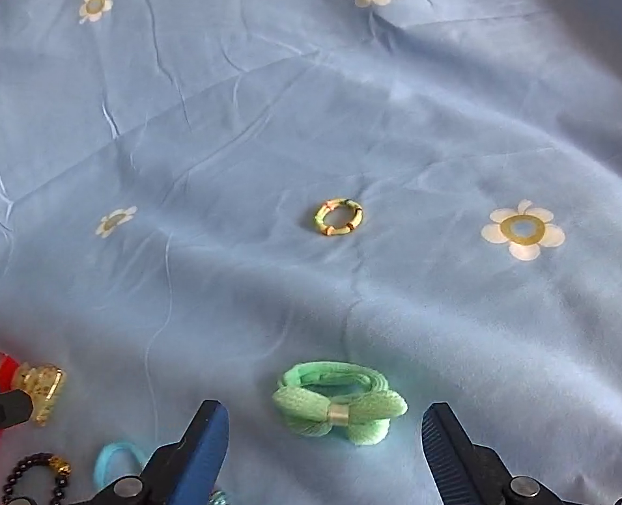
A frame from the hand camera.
> What is the distance between the surface at column 322, row 252 and the surface at column 408, row 398, measured point to point?
[A] 4.2 inches
[B] 20.9 inches
[C] 7.2 inches
[D] 12.3 inches
[A]
> Let me know the depth of the surface at column 409, row 208.
[A] 9.4 inches
[B] 18.3 inches
[A]
> Which is nearer to the camera, would you say: the surface at column 485, row 89 or the surface at column 408, row 398?
[A] the surface at column 408, row 398
[B] the surface at column 485, row 89
[A]
